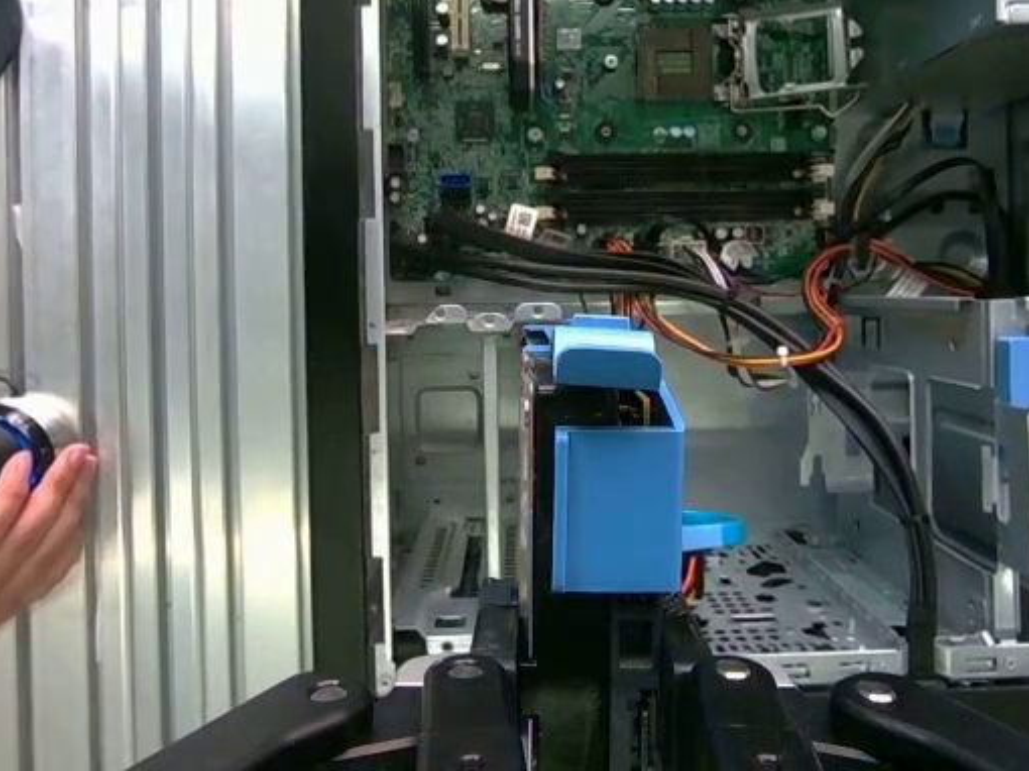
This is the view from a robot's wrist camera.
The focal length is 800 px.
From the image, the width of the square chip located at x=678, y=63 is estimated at 4 centimeters.
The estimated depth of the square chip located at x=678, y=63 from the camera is 44 centimeters.
